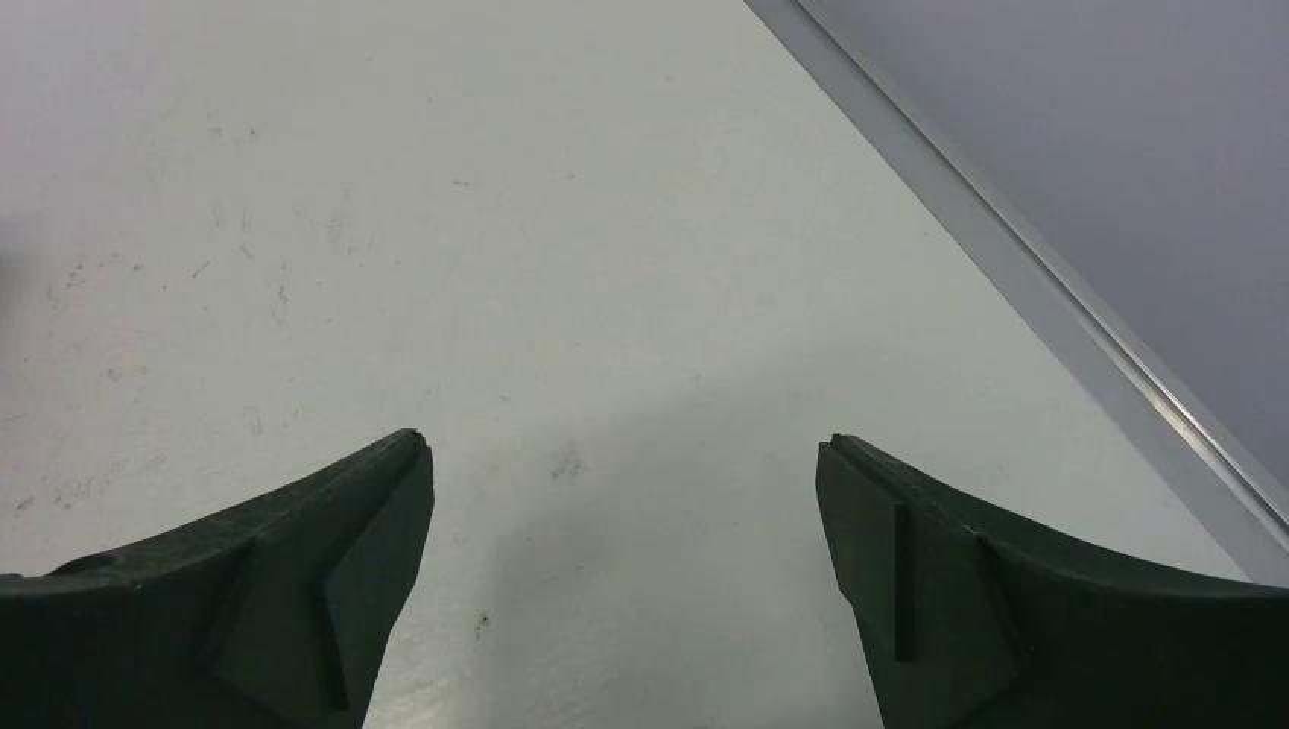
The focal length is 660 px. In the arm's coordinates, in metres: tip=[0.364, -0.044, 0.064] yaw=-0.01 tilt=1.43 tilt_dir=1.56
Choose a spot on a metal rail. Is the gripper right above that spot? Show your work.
Metal rail: pixel (1034, 274)
Going straight down, the gripper lands at: (625, 537)
Gap right in the image ≈ 0.181 m
Gap up in the image ≈ 0.126 m
Image right, in the arm's axes = (cos(yaw), sin(yaw)) = (cos(-0.01), sin(-0.01)) = (1.000, -0.010)
Image up, in the arm's axes = (-sin(yaw), cos(yaw)) = (0.010, 1.000)
Move = gap right × image right + gap up × image up = 0.181 × (1.000, -0.010) + 0.126 × (0.010, 1.000) = (0.182, 0.124) m
Goal = tip + move = (0.364, -0.044) + (0.182, 0.124) = (0.546, 0.080) m
Distance to move = √(0.182² + 0.124²) = 0.220 m
Lined up (within 0.02 m)? 0.220 ≥ 0.02, so no
